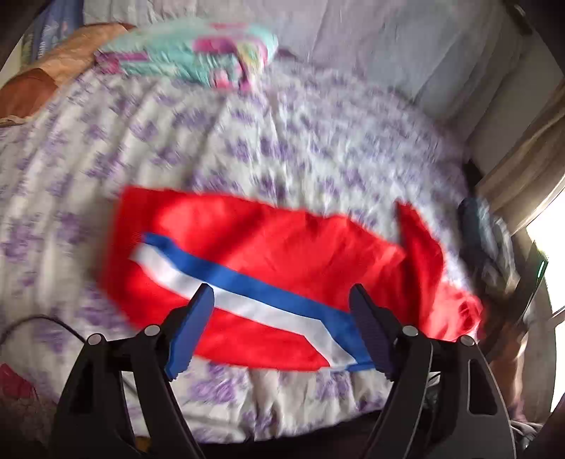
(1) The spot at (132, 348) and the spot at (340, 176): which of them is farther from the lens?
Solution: the spot at (340, 176)
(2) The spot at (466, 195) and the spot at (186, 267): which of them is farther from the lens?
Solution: the spot at (466, 195)
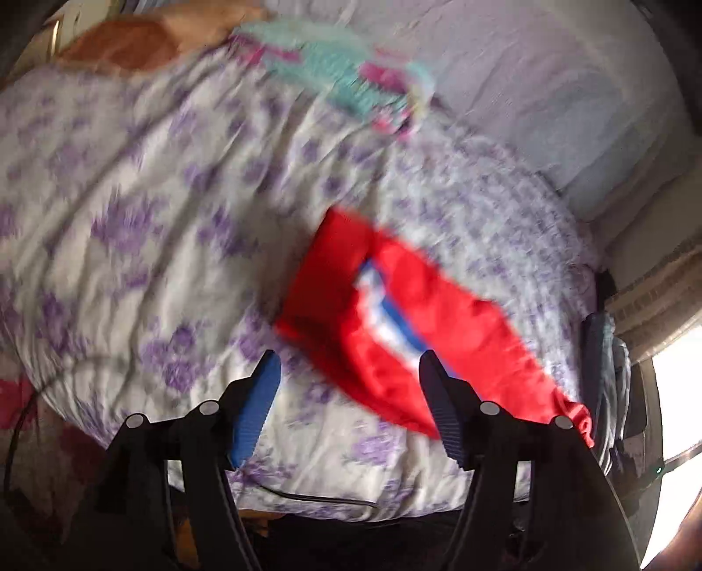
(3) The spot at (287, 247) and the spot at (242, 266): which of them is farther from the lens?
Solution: the spot at (287, 247)
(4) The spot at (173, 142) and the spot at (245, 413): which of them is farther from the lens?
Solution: the spot at (173, 142)
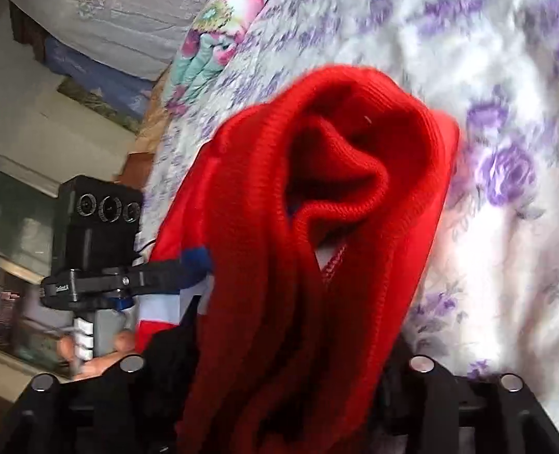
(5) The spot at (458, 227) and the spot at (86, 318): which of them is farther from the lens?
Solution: the spot at (86, 318)
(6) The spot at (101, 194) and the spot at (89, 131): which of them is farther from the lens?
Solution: the spot at (89, 131)
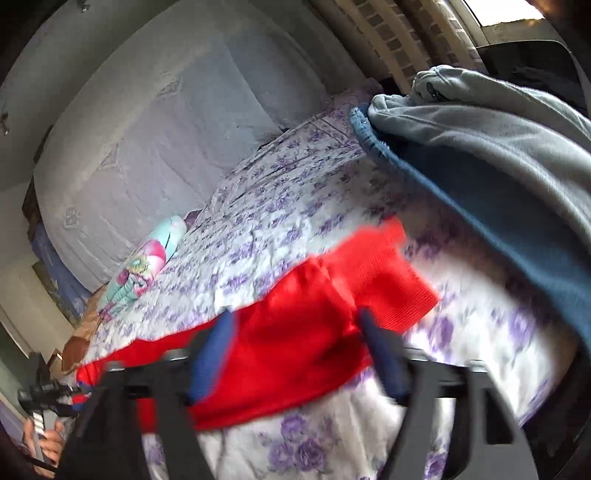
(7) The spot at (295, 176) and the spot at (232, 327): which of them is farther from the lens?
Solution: the spot at (295, 176)
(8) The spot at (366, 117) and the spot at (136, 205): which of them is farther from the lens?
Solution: the spot at (136, 205)
